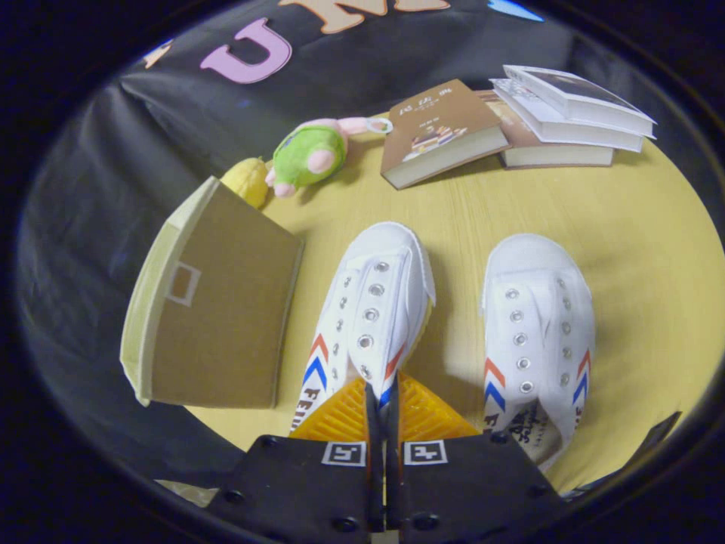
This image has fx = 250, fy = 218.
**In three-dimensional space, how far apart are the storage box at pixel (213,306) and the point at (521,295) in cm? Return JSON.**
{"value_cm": 27.4}

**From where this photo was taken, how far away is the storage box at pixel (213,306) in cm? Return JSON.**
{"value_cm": 22.0}

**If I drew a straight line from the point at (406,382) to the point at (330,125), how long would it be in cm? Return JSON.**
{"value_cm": 42.3}

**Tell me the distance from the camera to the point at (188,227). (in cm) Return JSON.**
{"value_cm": 20.3}

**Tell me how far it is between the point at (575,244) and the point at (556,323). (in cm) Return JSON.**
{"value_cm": 12.0}

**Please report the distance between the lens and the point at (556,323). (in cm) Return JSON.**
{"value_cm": 12.1}

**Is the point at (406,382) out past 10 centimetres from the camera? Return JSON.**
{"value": true}

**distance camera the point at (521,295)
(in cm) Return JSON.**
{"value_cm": 14.4}

